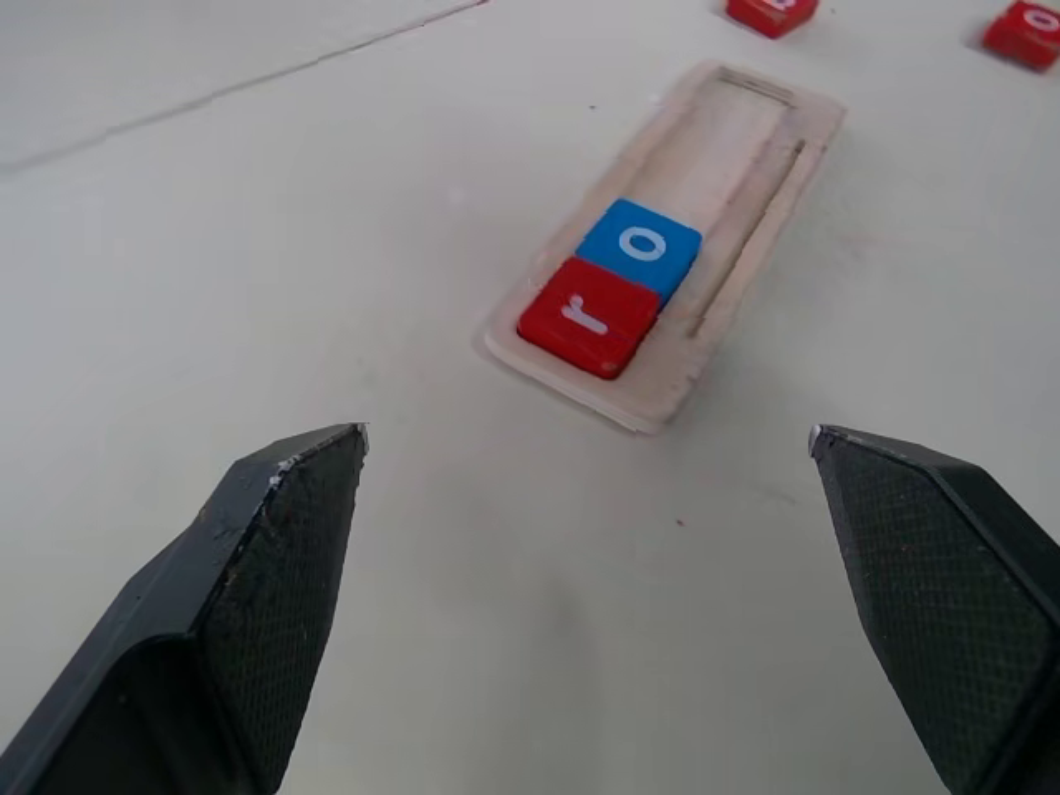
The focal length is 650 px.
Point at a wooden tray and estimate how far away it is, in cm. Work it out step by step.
Location: (731, 149)
Edges: (591, 190), (752, 278)
Span in the image = sqrt((752 - 591)**2 + (278 - 190)**2) = 183 px
True span ~ 6.0 cm
Distance = focal length * true span / span in the image = 650 * 6.0 / 183 = 21.3 cm
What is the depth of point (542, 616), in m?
0.138
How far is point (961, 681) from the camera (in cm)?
6.7
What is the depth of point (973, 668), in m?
0.065
